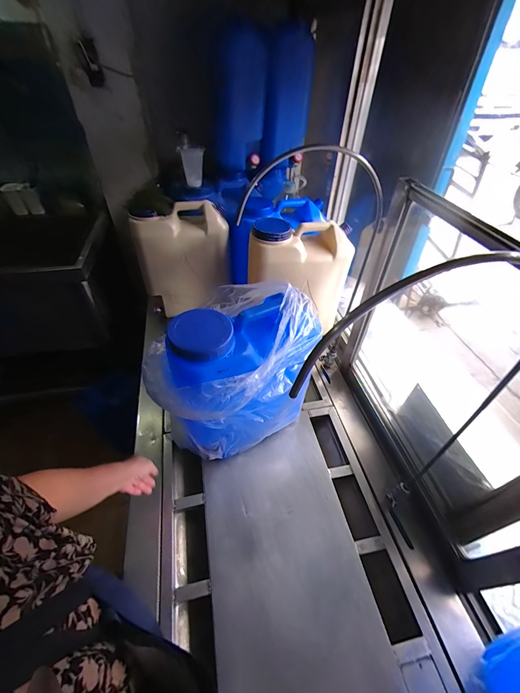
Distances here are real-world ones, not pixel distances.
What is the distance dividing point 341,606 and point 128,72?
1.577 metres

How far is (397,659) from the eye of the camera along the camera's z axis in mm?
553

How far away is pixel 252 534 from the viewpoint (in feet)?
2.259

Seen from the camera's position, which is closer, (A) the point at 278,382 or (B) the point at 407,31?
(A) the point at 278,382

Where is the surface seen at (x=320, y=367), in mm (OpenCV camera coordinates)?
(212, 74, 1037)

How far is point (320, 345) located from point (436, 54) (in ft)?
5.885

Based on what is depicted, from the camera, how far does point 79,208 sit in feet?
4.781

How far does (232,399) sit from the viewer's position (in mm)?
536

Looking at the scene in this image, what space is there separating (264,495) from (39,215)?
1.634 meters

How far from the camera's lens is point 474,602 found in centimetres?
61.6

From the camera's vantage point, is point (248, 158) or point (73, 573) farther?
point (248, 158)

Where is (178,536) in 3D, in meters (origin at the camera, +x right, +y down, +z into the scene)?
(-0.197, 0.458, 0.710)

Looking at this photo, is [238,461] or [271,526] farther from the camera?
[238,461]

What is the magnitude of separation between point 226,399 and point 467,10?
5.959 feet

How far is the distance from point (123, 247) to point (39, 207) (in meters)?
0.646

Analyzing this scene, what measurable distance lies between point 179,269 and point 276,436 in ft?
2.230

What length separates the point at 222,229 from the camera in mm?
1016

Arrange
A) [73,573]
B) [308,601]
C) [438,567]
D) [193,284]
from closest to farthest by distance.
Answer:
[73,573] < [308,601] < [438,567] < [193,284]

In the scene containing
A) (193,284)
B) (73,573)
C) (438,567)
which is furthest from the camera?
(193,284)

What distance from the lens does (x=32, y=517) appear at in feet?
0.764

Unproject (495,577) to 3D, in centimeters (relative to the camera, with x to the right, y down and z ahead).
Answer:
(44.0, 43.2, 55.0)

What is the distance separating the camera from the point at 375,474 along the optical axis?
0.807 m

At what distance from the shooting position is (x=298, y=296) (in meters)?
0.597
